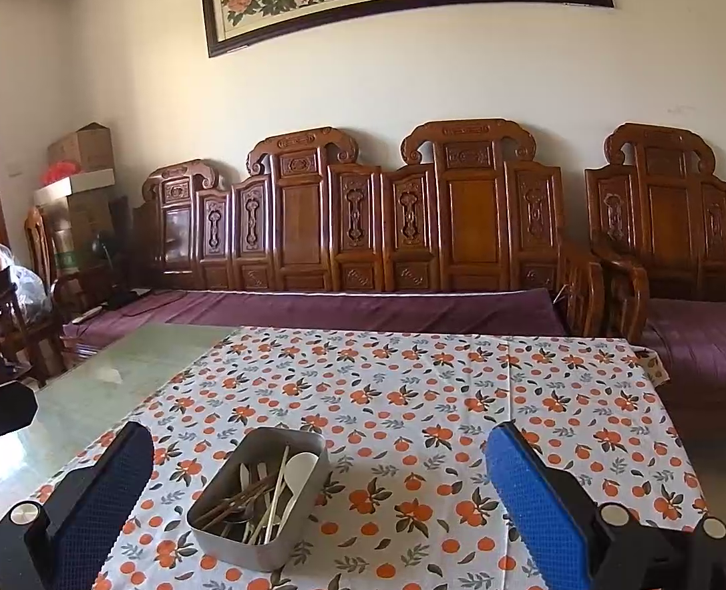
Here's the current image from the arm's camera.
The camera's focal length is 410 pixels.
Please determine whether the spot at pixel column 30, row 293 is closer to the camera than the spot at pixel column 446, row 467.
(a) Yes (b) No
(b) No
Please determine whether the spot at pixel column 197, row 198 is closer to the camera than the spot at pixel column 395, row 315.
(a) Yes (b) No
(b) No
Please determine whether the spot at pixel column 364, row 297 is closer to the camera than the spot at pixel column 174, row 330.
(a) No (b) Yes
(a) No
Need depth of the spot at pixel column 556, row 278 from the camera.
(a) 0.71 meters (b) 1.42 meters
(b) 1.42 meters
